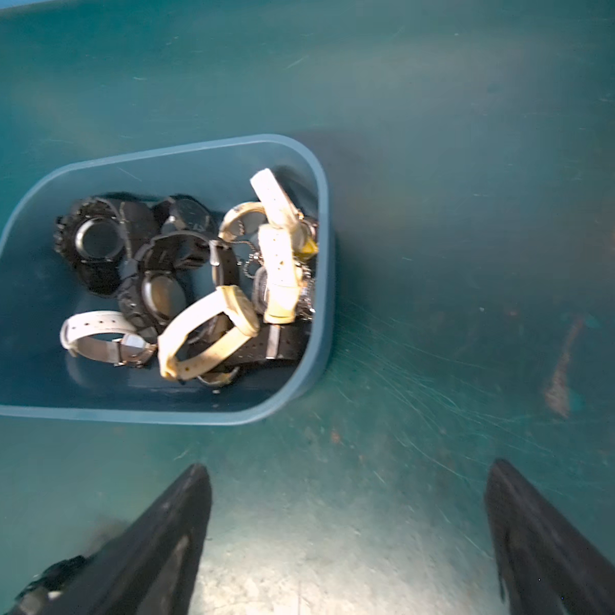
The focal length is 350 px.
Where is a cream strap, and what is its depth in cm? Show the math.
Pixel: (228, 302)
Opposite edges: (160, 368), (249, 301)
Apparent size = √((249 - 160)² + (368 - 301)²) = 111 px
Real size ≈ 6.7 cm
Distance = focal length × real size / apparent size = 350 × 6.7 / 111 = 21.1 cm
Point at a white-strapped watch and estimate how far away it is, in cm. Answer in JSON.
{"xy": [126, 351], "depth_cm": 25.0}
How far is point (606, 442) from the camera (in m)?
0.19
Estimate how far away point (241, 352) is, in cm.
23.1
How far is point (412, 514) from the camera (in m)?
0.20
